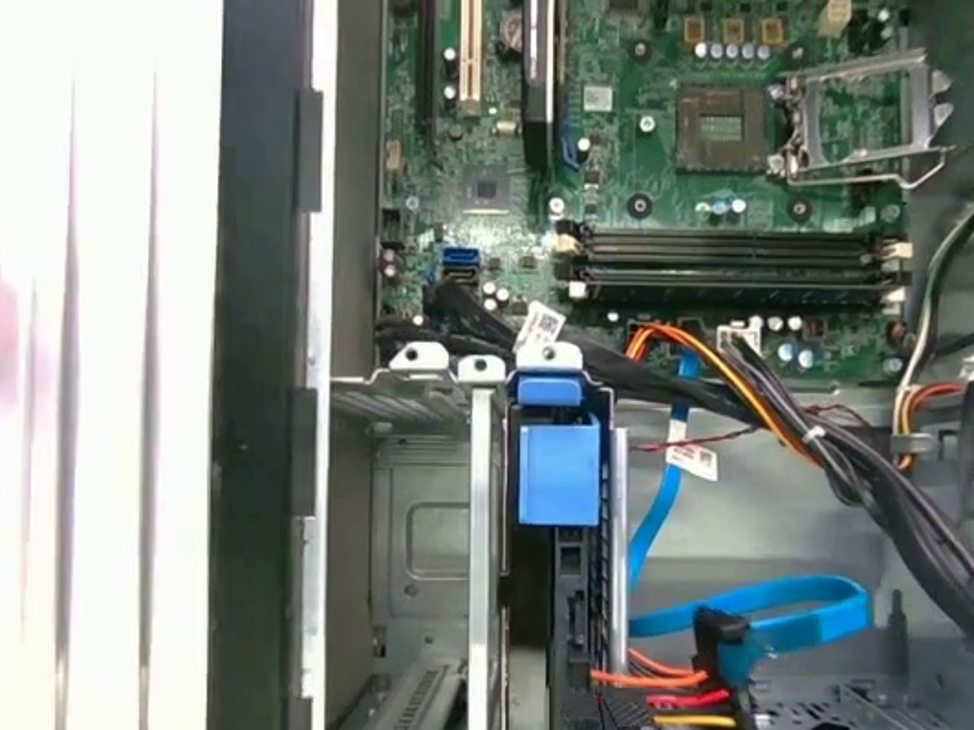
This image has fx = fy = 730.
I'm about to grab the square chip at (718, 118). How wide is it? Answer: ~40 millimetres
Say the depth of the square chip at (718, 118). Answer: ~339 millimetres
